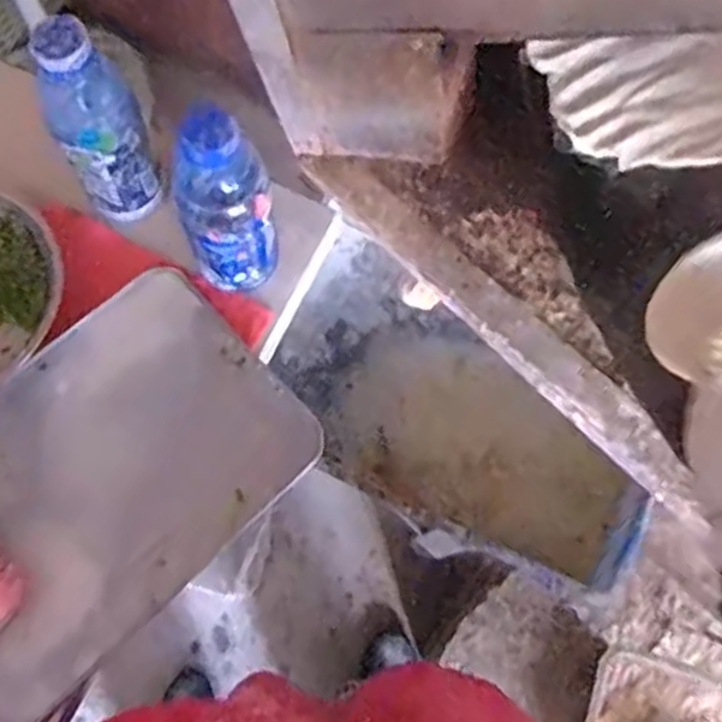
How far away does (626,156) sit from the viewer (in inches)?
21.52

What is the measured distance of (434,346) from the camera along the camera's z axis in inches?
38.36

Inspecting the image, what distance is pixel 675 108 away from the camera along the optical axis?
549 millimetres

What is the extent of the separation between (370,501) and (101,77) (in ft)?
3.09

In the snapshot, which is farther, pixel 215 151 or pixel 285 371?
pixel 285 371

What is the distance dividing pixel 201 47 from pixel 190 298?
0.97m

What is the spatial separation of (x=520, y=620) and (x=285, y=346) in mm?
536

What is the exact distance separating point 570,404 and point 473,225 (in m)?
0.15

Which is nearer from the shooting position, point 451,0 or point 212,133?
point 451,0

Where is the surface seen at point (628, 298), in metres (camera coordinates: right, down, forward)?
(0.189, -0.044, 0.592)

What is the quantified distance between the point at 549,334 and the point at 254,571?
35.05 inches

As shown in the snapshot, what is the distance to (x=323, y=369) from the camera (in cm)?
96.8

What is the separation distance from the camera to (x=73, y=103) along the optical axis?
0.56m

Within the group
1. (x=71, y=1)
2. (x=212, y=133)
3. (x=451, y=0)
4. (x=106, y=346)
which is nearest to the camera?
(x=451, y=0)

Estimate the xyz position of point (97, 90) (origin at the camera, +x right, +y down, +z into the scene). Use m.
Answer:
(-0.188, -0.193, 0.564)

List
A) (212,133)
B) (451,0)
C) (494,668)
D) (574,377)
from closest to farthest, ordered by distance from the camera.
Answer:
(451,0)
(212,133)
(574,377)
(494,668)

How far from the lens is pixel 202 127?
0.51m

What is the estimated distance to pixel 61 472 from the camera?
2.189 feet

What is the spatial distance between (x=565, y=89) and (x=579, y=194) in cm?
8.0

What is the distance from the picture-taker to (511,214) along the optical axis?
0.62 meters

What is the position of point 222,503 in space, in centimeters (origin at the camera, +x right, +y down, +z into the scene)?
(-10.9, 11.3, 63.7)

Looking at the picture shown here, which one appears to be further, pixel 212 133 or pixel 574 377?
pixel 574 377

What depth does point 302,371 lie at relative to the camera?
96.6 cm
